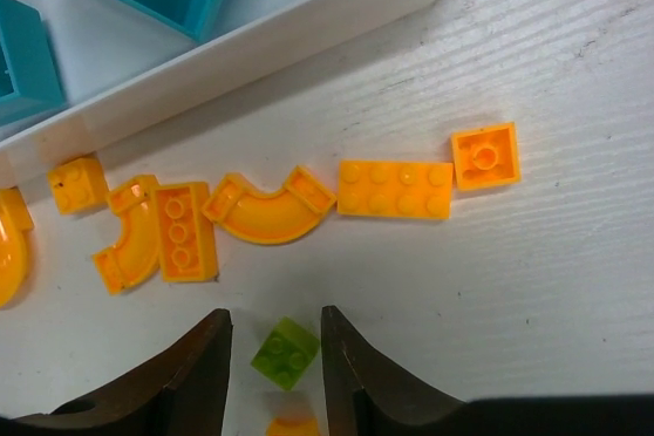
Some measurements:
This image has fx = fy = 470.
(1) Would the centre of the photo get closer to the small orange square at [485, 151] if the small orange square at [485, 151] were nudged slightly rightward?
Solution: no
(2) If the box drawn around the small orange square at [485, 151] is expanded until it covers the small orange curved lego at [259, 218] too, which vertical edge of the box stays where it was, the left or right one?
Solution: right
